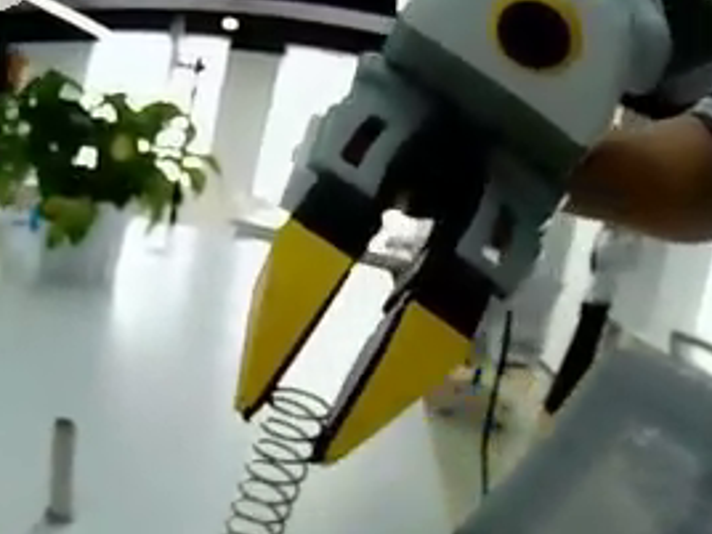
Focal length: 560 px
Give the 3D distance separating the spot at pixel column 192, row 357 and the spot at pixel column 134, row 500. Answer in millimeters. 295
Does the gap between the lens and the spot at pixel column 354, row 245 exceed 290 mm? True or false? false
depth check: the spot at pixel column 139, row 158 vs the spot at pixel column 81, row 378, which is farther spot at pixel column 139, row 158
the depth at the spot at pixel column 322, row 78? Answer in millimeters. 4964
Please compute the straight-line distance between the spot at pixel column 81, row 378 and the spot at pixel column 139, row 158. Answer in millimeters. 446
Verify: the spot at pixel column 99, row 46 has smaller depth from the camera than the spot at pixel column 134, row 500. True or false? false
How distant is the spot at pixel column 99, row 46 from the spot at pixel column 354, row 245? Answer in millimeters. 6024
